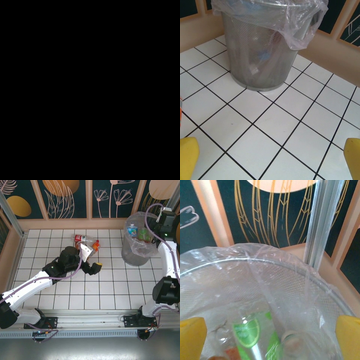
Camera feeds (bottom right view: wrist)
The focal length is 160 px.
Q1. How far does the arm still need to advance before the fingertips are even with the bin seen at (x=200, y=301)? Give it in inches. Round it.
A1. Approx. 5 inches.

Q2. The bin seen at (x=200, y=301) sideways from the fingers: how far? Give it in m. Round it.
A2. Roughly 0.10 meters left for the bin seen at (x=200, y=301).

